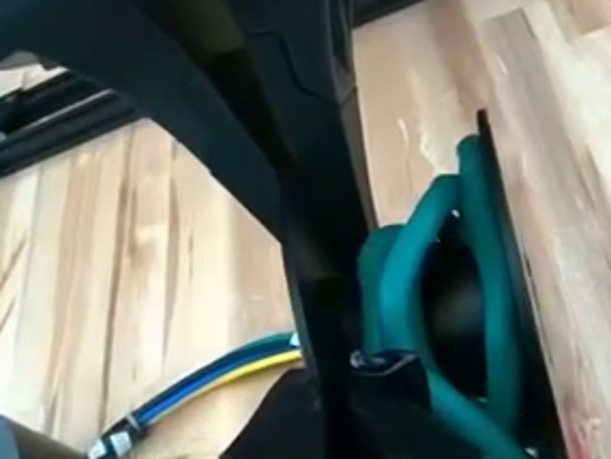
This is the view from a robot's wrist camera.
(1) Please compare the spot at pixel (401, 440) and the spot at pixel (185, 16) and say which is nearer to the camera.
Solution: It looks like the spot at pixel (401, 440) is nearer.
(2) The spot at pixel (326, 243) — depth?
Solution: 131 mm.
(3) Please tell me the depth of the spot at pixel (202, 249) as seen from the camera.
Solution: Depth: 442 mm.
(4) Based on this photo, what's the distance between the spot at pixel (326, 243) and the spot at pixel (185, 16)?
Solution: I get 48 mm.
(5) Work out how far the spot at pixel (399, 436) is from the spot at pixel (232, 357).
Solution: ~298 mm
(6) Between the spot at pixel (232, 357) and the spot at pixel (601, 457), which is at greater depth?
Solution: Looks like the spot at pixel (232, 357).
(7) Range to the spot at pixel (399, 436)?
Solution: I'd say 81 mm.
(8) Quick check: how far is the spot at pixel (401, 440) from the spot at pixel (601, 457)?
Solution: Roughly 244 mm in a straight line.
